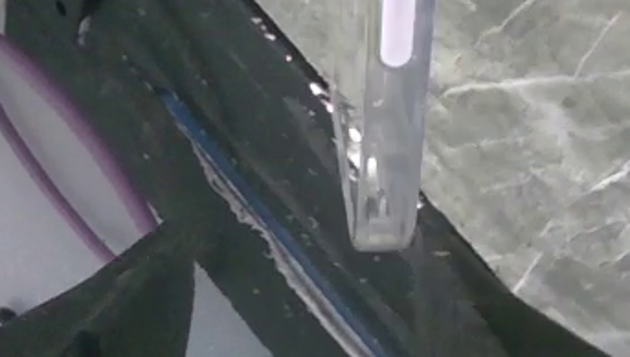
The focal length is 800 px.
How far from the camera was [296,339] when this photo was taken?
11.56 inches

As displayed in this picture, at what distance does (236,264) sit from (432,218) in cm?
10.1

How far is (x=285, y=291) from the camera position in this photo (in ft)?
0.933

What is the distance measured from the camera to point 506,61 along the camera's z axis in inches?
7.20

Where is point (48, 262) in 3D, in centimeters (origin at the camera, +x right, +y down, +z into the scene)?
(-14.5, 4.5, 44.1)

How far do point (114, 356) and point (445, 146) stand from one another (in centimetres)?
12.9

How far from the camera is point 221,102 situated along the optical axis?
265 mm

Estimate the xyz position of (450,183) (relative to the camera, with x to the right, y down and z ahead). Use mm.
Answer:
(36, 1, 212)

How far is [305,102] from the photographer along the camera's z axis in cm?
23.6

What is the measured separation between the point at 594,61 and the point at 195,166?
160 millimetres

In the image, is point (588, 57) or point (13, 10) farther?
point (13, 10)

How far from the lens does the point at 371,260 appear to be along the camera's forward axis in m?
0.249

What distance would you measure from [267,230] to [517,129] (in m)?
0.111

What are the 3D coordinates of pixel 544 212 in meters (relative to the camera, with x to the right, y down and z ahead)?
(0.056, 0.008, 0.195)

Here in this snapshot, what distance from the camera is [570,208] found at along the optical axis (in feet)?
0.621

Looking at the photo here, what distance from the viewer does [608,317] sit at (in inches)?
7.71

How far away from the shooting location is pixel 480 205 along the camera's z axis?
209 millimetres

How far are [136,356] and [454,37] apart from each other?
0.115 m

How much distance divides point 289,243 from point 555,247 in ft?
0.328
